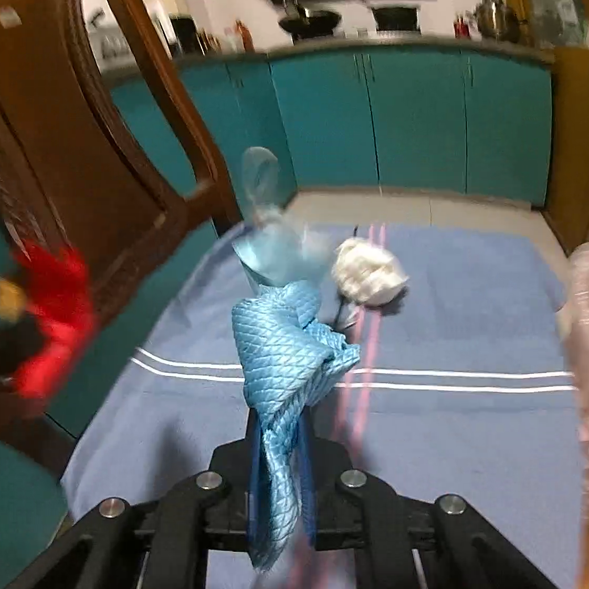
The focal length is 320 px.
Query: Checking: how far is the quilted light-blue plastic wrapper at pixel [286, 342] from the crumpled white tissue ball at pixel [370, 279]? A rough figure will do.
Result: 0.17 meters
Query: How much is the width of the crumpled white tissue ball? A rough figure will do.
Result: 0.07 meters
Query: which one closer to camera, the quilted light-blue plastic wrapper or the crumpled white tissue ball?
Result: the quilted light-blue plastic wrapper
